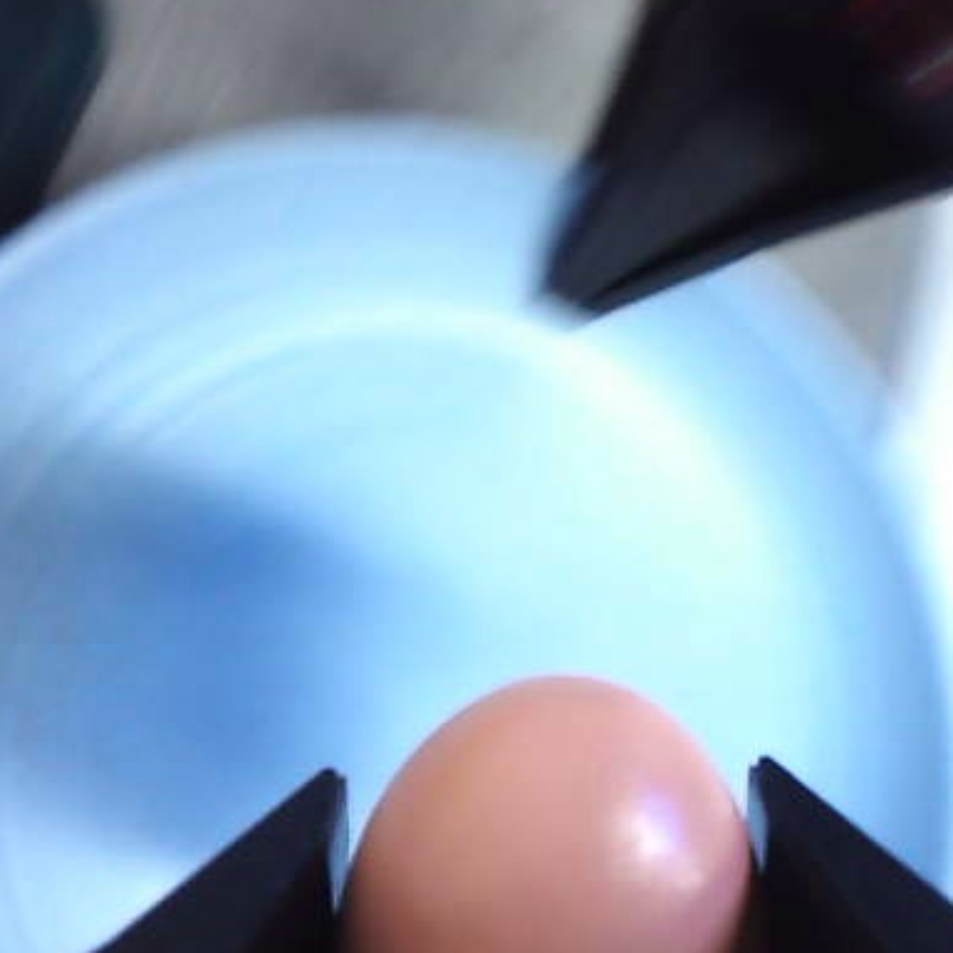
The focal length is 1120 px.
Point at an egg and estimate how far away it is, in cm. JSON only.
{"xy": [545, 909], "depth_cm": 9.3}
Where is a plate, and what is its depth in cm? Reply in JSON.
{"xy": [115, 625], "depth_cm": 21.8}
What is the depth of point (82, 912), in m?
0.206
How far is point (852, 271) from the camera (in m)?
0.316
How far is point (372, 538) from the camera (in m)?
0.239
